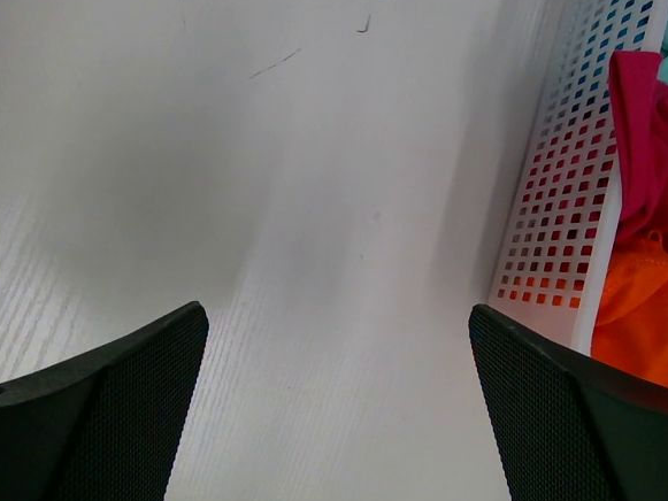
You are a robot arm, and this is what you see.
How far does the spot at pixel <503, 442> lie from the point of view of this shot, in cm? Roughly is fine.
12

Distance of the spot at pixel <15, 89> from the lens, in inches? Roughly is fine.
8

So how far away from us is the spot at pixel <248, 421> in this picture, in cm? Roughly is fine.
26

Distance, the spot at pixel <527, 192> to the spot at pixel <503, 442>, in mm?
250

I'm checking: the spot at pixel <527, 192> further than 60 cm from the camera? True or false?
False.

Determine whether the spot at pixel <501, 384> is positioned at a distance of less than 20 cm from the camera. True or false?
True.

